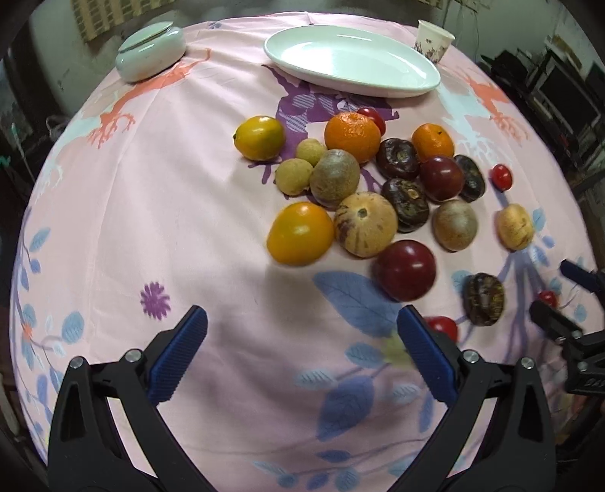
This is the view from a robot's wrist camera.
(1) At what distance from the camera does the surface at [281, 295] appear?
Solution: Around 15.0 centimetres.
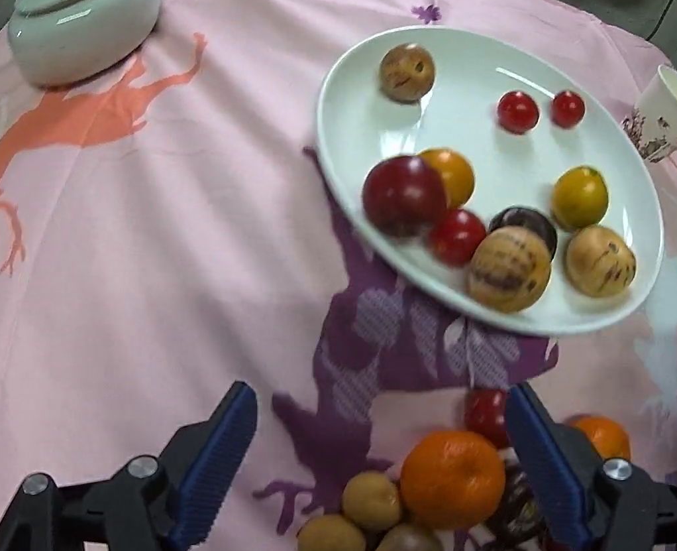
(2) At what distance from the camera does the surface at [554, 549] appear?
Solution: Around 15.2 centimetres.
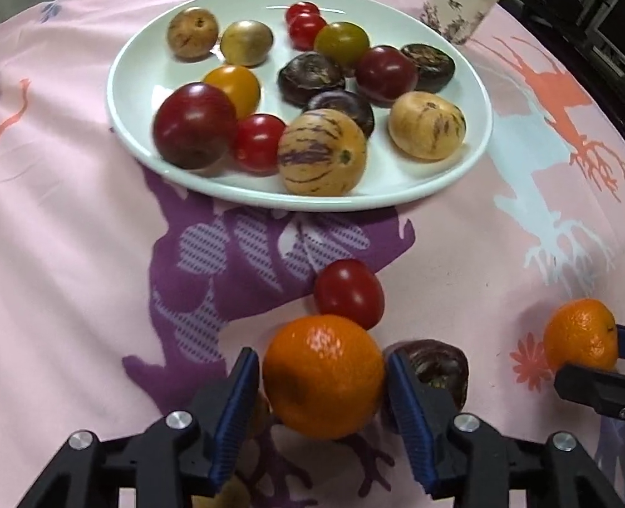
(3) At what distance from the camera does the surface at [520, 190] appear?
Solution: Around 20.8 centimetres.
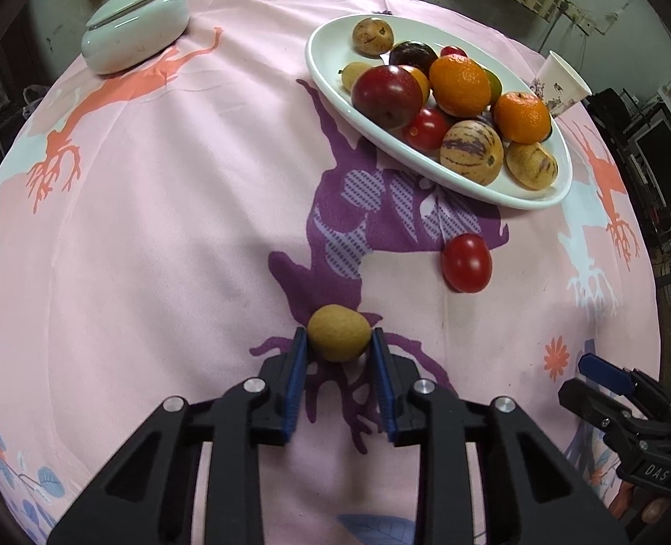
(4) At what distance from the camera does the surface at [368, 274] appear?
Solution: Around 14.1 centimetres.
